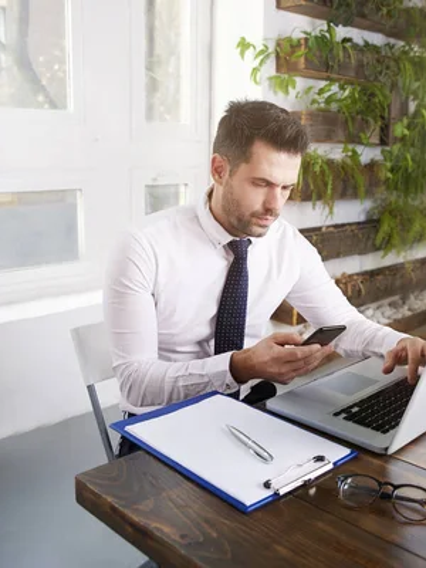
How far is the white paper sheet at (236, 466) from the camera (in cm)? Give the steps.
Edge pixels: (114, 424), (355, 454)
Physical span across the line of sight ~ 37.5 cm
Span in pixels = sqrt((355 - 114)**2 + (454 - 424)**2) = 243 px
Focal length ~ 640 px
Distance = focal length * physical span / span in pixels = 640 * 37.5 / 243 = 98.8 cm
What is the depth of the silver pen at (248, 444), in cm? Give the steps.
Edge pixels: (226, 424), (272, 461)
Physical span across the line of sight ~ 8.7 cm
Span in pixels = sqrt((272 - 226)**2 + (461 - 424)**2) = 59 px
Distance = focal length * physical span / span in pixels = 640 * 8.7 / 59 = 94.4 cm
